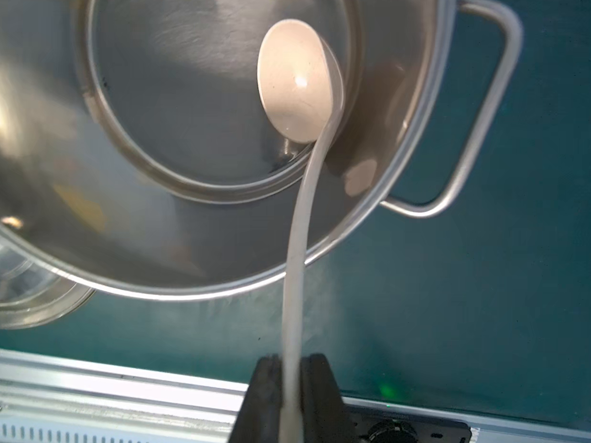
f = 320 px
the spot at (x=449, y=318) compared to the spot at (x=135, y=175), nearer:
The spot at (x=135, y=175).
camera depth of the spot at (x=162, y=185):
32 centimetres.
d(the spot at (x=449, y=318), the spot at (x=54, y=442)):
51 centimetres.
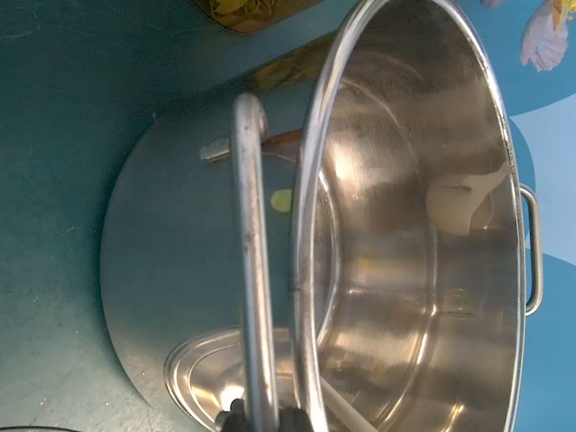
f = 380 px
the spot at (x=145, y=246) compared to the spot at (x=326, y=291), nearer:
The spot at (x=145, y=246).
camera depth of the spot at (x=412, y=276):
33 centimetres.
d(the spot at (x=145, y=246), the spot at (x=0, y=371)):
10 centimetres.
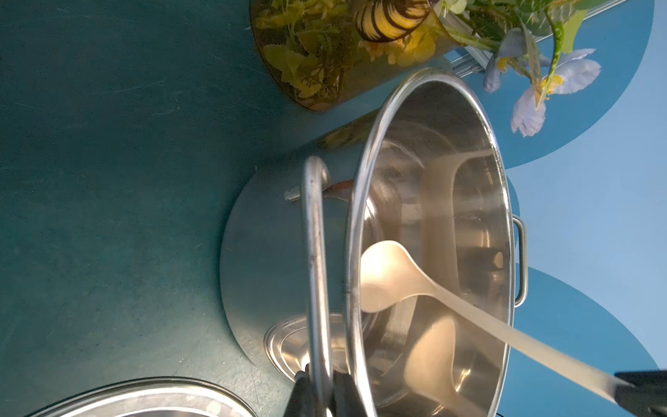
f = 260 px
the spot at (x=60, y=199) compared to the spot at (x=546, y=295), nearer:
The spot at (x=60, y=199).
camera depth of the spot at (x=597, y=219):
56 centimetres.
d(the spot at (x=491, y=27), the spot at (x=57, y=198)):
35 centimetres.
